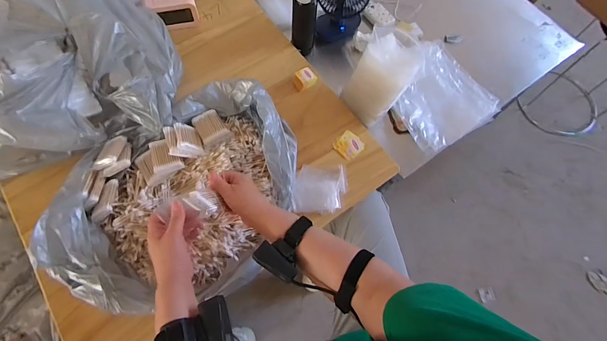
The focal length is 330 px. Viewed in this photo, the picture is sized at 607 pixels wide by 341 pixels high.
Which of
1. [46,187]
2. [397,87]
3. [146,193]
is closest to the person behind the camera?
[146,193]

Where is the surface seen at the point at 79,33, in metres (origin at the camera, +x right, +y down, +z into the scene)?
(-0.455, -0.279, 0.663)

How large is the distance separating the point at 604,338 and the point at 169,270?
58.40 inches

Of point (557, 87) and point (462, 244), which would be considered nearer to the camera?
point (462, 244)

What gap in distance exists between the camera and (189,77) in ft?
2.884

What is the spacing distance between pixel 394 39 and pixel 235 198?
495 mm

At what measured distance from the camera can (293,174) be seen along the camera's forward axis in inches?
28.41

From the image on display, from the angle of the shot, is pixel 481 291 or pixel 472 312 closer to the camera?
pixel 472 312

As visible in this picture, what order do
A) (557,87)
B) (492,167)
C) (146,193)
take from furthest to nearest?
(557,87) → (492,167) → (146,193)

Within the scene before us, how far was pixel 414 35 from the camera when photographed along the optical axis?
102.8cm

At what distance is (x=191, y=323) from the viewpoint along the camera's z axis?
0.447 metres

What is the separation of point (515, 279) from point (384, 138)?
823 mm

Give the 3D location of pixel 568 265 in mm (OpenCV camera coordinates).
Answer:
(1019, 365, 1253)

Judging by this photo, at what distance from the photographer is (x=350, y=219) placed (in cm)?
74.6

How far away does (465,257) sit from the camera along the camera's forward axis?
1237 millimetres

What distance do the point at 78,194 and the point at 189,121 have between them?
252 millimetres

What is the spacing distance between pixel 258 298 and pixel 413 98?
82.8 cm

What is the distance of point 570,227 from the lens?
1322 mm

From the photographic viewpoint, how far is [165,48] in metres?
0.766

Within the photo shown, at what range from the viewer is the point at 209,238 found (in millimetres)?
634

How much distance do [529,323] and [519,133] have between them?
82.2 cm

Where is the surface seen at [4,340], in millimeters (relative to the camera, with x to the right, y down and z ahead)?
(-804, 458, 877)
